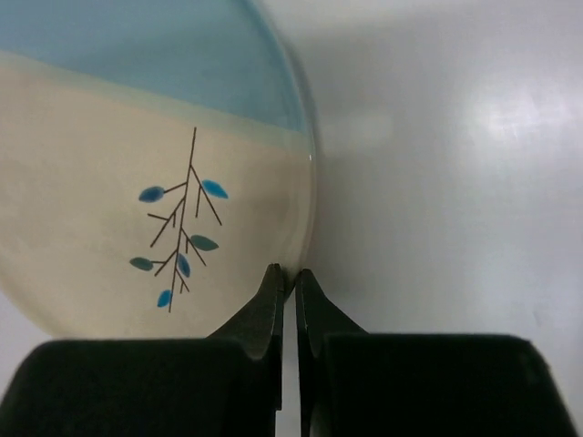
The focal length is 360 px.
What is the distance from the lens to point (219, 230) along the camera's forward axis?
150mm

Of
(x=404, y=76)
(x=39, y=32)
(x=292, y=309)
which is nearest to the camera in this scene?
(x=292, y=309)

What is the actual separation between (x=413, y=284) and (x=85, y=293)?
157mm

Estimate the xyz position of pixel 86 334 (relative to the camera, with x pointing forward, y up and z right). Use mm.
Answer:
(186, -59, -111)

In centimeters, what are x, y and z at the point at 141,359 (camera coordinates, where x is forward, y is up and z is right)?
(3.3, -1.3, -1.4)

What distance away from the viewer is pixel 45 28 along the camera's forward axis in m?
0.146

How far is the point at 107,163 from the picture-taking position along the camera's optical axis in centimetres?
15.3

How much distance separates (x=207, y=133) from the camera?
140mm

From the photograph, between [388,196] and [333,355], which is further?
[388,196]

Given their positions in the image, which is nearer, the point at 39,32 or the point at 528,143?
the point at 528,143

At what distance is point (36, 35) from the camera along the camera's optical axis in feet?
0.484

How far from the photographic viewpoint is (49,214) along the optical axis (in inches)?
6.60

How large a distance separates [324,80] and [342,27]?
18mm

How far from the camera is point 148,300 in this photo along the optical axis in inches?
6.62

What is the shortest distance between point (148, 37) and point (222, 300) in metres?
0.111

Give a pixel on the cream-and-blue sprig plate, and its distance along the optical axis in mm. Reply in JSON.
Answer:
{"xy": [138, 182], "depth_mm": 152}

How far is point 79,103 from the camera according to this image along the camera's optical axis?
0.149 meters

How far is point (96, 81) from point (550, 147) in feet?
0.557
